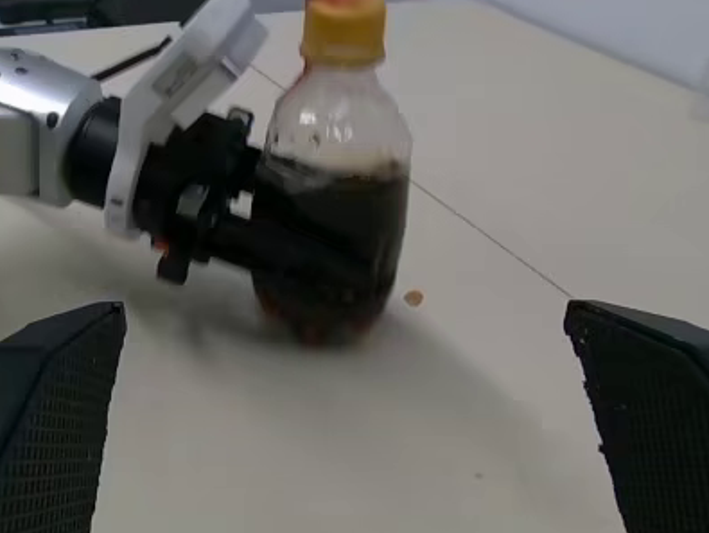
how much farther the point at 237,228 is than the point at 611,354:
0.21 m
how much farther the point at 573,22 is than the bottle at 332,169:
0.53 m
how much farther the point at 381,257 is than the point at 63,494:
0.25 m
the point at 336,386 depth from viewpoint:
0.32 m
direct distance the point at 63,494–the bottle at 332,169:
0.23 m
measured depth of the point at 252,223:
0.31 m
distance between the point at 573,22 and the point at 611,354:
0.81 m
